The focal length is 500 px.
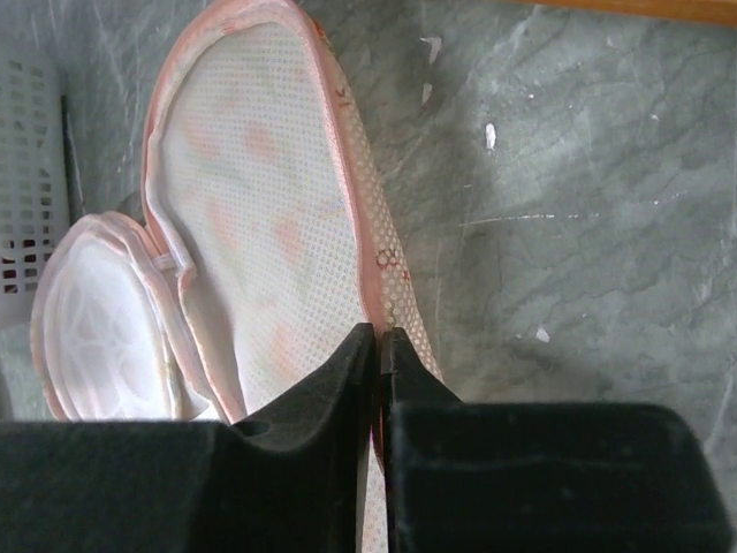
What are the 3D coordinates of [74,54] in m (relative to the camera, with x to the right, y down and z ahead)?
(-0.219, -0.165, 0.382)

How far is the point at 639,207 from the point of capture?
134 mm

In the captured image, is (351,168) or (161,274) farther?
(161,274)

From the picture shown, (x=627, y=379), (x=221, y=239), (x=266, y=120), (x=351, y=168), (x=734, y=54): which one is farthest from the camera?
(x=221, y=239)

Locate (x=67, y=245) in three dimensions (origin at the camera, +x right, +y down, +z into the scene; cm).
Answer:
(-19.0, -1.9, 32.7)

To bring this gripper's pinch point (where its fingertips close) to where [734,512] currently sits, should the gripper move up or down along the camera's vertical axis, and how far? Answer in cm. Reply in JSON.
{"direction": "down", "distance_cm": 4.3}

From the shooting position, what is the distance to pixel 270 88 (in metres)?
0.207

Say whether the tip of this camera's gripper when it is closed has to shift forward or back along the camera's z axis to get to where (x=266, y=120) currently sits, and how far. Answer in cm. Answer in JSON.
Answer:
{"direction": "forward", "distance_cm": 6.3}

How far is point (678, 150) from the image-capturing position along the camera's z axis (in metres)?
0.126

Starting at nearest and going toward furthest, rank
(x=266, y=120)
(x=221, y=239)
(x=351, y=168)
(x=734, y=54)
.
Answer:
(x=734, y=54) → (x=351, y=168) → (x=266, y=120) → (x=221, y=239)

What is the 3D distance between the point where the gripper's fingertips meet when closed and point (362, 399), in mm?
61

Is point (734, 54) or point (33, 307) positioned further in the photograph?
point (33, 307)

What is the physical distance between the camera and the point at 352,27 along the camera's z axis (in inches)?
7.83

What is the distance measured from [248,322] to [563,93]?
0.169 m

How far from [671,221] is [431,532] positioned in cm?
13.0

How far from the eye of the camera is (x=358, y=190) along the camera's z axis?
0.556 feet

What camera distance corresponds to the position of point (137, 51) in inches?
12.52

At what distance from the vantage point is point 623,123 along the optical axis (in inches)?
5.31

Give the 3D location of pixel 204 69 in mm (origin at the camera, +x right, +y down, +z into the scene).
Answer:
(-75, -94, 232)

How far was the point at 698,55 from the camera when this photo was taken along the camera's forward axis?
0.399 ft

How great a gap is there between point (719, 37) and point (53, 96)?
16.77 inches

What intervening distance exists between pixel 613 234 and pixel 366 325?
0.075 metres

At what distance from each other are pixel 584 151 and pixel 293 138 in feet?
0.374

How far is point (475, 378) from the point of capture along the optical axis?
0.172 meters

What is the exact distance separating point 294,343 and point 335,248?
0.050m

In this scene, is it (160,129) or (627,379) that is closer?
(627,379)

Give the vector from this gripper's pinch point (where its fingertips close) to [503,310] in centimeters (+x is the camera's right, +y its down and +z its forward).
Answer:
(4.1, -0.7, 1.4)
